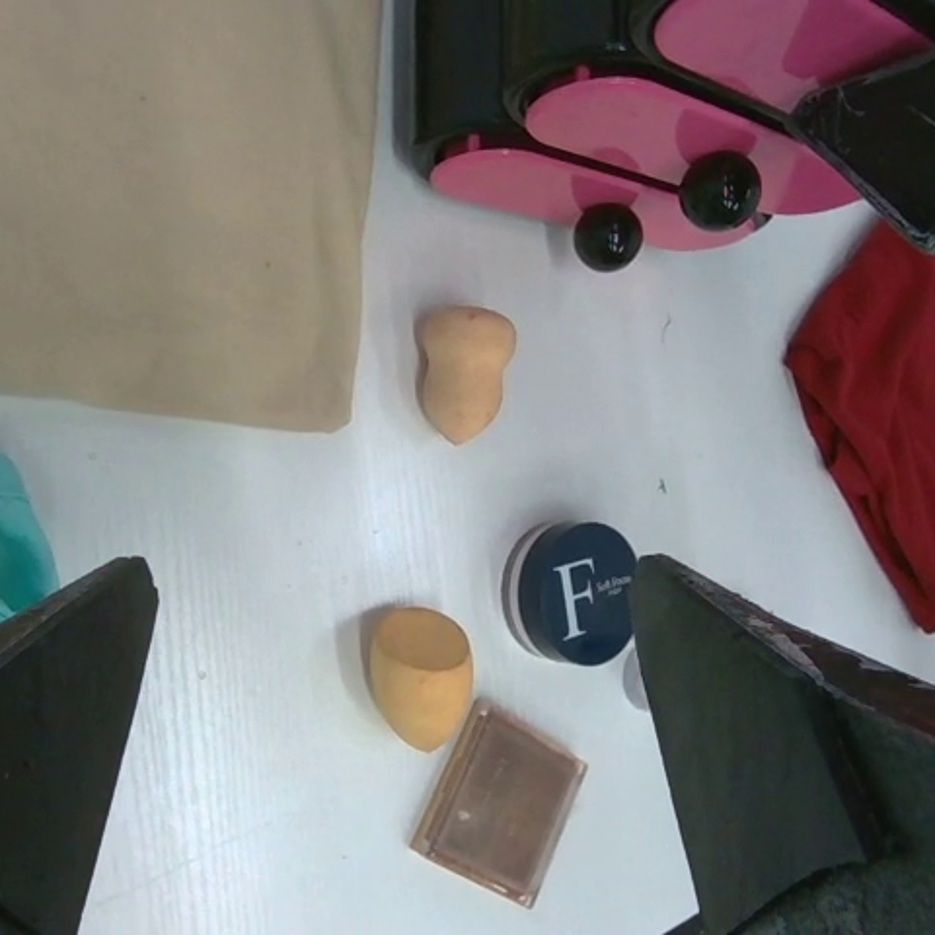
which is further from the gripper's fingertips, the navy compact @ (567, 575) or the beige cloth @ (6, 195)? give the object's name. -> navy compact
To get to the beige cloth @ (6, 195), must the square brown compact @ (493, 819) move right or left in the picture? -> left
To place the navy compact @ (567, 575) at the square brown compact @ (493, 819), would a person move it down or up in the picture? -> down
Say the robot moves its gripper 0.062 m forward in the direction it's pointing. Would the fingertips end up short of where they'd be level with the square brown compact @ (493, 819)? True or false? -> False.
